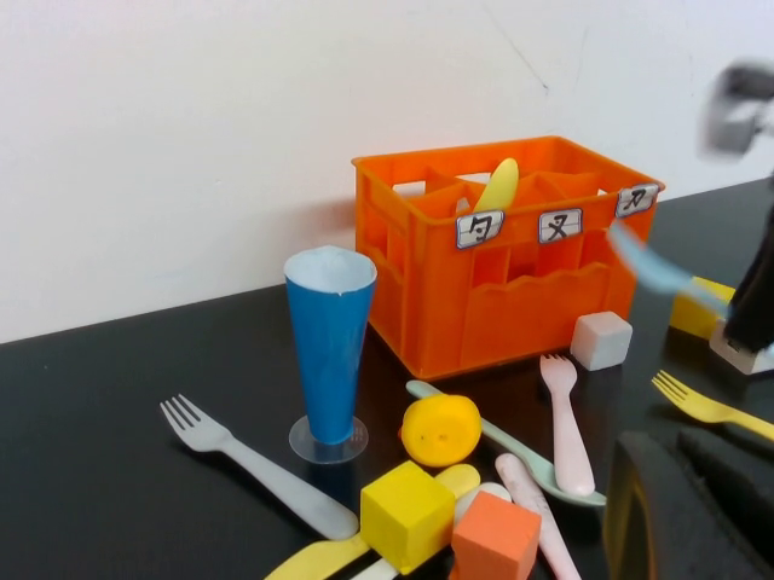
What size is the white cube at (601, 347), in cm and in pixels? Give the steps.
True size ≈ 4.4 cm
Edges: (601, 312), (601, 367)
Apparent size = 367 − 312 = 55 px
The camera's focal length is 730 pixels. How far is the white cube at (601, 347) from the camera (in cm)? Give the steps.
Distance from the camera = focal length × true size ÷ apparent size = 730 × 4.4 ÷ 55 = 58.4 cm
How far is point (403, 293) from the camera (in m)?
0.533
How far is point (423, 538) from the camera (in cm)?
37.9
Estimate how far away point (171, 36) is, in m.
0.519
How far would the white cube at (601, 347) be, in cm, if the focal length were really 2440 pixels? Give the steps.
Distance from the camera = focal length × true size ÷ apparent size = 2440 × 4.4 ÷ 55 = 195.2 cm
